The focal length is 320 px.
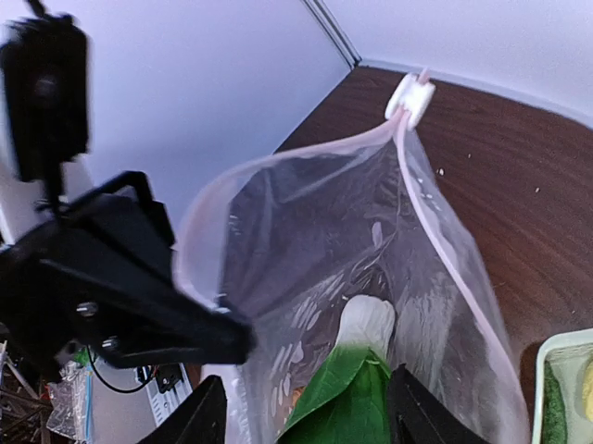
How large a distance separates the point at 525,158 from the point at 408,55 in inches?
13.36

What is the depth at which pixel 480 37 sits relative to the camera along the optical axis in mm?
370

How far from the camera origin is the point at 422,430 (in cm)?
5.9

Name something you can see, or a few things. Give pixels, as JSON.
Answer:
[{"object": "white-and-green toy leek", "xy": [357, 370]}]

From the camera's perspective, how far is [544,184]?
305mm

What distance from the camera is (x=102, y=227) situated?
0.336 ft

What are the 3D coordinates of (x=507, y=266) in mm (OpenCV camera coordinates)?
(229, 52, 295)

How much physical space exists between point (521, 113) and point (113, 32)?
0.695 meters

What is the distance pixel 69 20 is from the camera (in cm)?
6.6

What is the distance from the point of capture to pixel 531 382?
0.725ft

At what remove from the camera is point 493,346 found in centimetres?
25.6

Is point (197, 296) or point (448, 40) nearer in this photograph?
point (197, 296)

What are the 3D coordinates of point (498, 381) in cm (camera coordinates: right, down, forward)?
(19.6, 16.1, 24.1)

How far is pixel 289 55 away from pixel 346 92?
15.7 cm

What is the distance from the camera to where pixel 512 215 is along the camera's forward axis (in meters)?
0.317

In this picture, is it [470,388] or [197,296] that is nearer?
[197,296]

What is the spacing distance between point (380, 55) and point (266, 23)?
0.260m

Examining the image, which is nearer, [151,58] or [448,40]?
[448,40]
